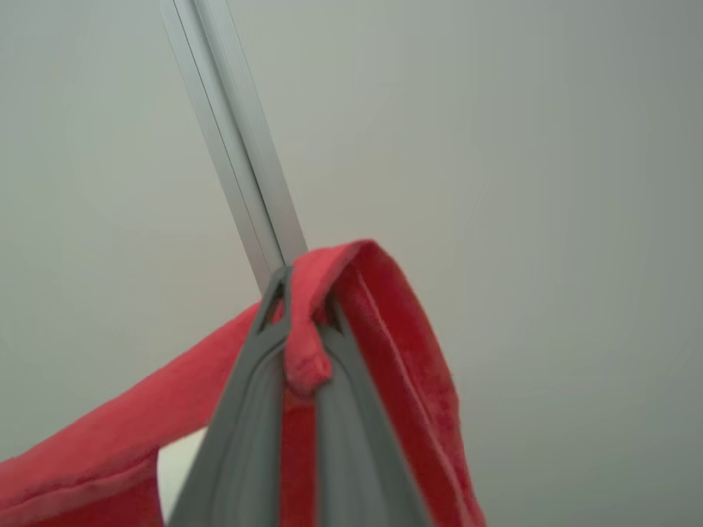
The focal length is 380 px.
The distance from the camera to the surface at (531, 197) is 38.7cm.
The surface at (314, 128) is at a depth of 38.2cm.
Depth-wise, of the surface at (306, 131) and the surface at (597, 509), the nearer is the surface at (306, 131).
